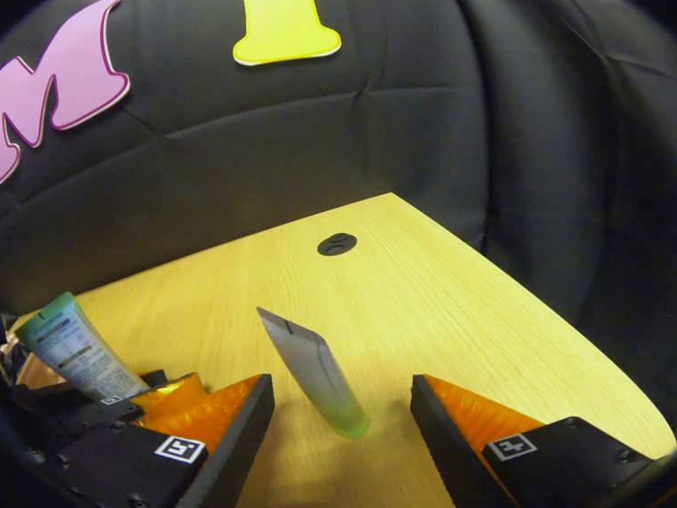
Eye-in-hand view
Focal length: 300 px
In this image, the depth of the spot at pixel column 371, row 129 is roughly 17.3 inches.
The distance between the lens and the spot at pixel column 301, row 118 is 15.6 inches.
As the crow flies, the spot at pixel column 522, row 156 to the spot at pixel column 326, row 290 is 18.9 inches.
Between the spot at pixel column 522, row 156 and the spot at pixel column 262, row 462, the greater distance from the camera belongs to the spot at pixel column 522, row 156.
